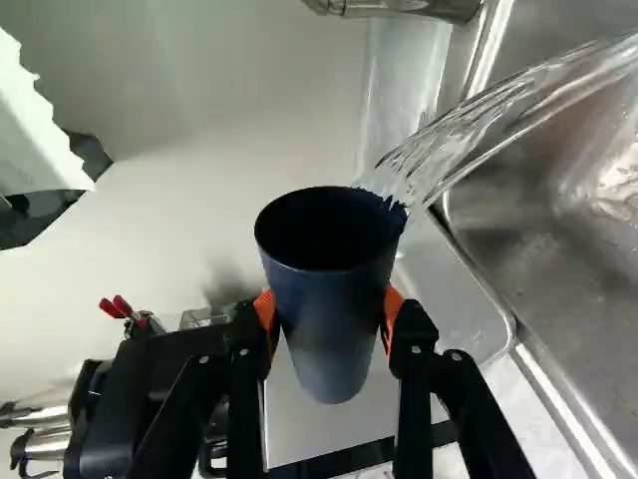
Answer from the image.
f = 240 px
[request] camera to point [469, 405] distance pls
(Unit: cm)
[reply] 9.7 centimetres
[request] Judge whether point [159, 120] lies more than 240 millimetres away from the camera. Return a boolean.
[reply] True
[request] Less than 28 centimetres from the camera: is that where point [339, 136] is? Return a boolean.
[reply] False
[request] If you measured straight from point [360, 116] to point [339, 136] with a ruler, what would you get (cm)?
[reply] 4.9 centimetres
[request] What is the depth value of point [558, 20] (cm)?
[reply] 23.2 centimetres
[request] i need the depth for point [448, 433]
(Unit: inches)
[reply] 14.3 inches
